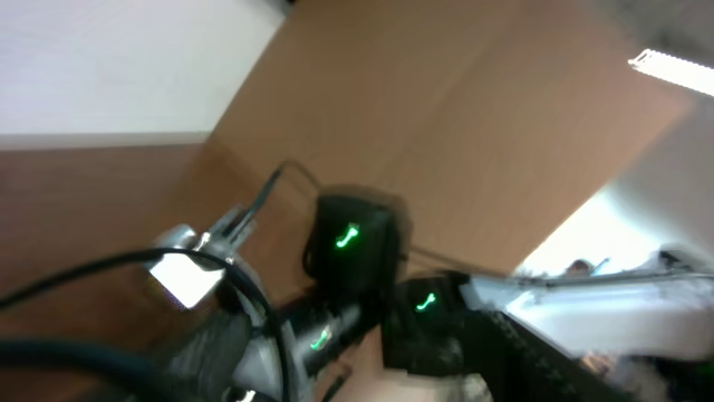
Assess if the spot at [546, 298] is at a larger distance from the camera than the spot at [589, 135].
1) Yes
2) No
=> 2
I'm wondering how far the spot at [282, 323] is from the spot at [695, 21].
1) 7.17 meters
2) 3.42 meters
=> 2
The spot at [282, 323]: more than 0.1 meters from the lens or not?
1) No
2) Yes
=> 2
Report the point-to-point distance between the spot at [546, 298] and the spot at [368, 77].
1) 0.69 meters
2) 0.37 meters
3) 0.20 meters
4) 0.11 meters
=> 1
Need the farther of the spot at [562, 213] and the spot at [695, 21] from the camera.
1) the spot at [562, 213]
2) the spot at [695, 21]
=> 2
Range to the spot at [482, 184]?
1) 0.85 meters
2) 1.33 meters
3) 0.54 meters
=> 1
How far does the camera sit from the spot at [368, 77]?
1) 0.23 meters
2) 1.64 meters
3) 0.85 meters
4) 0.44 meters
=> 3
